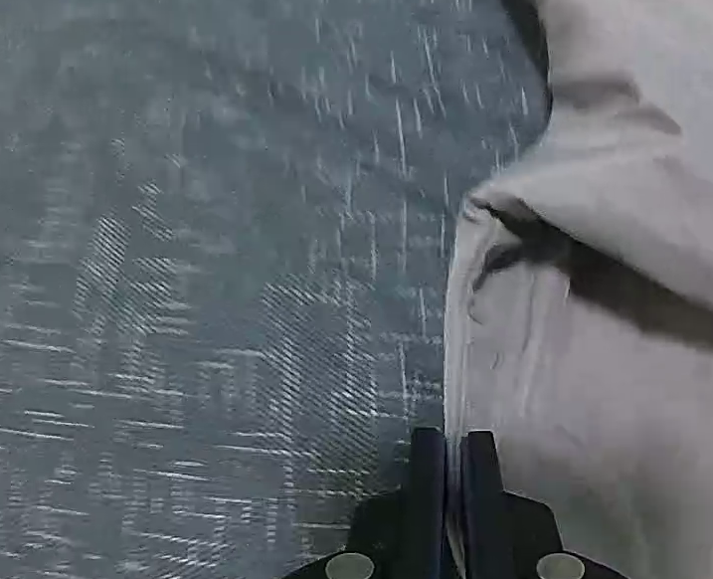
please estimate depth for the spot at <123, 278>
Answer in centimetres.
Measured from the camera, the spot at <123, 278> is 17.0 centimeters away.
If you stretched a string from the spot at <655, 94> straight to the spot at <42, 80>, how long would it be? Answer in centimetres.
The straight-line distance between the spot at <655, 94> and the spot at <42, 80> is 22.3 centimeters.
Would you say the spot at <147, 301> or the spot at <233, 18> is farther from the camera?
Looking at the spot at <147, 301> and the spot at <233, 18>, the one further back is the spot at <233, 18>.
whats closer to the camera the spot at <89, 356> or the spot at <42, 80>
Depth-wise, of the spot at <89, 356> and the spot at <42, 80>, the nearer is the spot at <89, 356>.
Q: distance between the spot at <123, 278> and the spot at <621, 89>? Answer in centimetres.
The spot at <621, 89> lies at a distance from the spot at <123, 278> of about 15.0 centimeters.
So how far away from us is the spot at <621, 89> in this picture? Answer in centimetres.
The spot at <621, 89> is at a depth of 15.1 centimeters.
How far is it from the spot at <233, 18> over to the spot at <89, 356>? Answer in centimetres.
As the crow flies, the spot at <233, 18> to the spot at <89, 356> is 13.7 centimeters.
